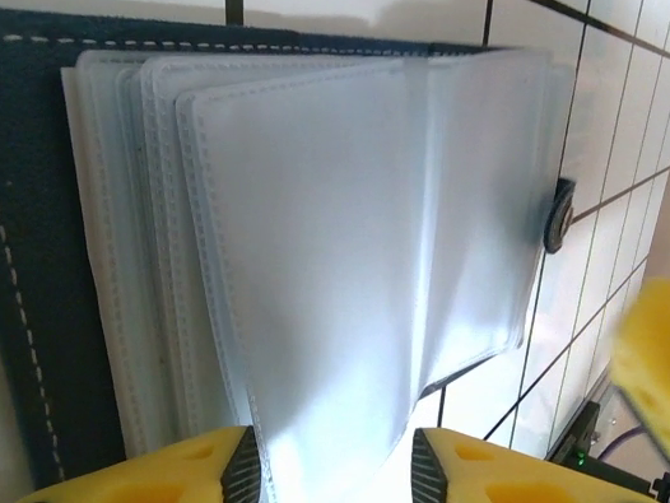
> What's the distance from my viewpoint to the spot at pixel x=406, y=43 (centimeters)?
Estimated at 12.7 cm.
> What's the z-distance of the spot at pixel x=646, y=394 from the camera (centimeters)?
Estimated at 11.2 cm.
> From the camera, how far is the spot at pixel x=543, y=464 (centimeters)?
The spot at pixel x=543, y=464 sits about 7.4 cm away.
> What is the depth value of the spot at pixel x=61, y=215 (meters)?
I'd say 0.071 m.
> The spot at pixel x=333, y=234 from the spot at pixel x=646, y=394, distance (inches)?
Close to 3.1 in.
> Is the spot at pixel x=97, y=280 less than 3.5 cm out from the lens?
No.
